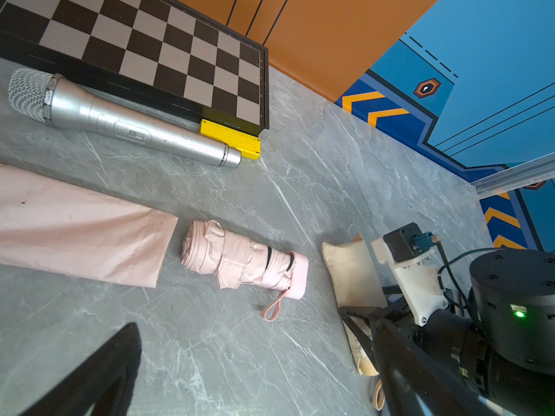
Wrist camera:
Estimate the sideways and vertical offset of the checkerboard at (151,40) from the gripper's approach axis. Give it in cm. left by 13.6 cm; up by 11.9 cm
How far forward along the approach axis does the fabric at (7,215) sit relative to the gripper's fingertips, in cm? ~10.9 cm
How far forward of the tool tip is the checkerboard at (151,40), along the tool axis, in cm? ~29.4 cm
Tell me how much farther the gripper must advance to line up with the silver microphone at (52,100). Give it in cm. ~17.6 cm
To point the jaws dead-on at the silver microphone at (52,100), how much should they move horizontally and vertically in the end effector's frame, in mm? left by 193 mm; up by 65 mm
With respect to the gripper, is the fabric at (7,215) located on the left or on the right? left
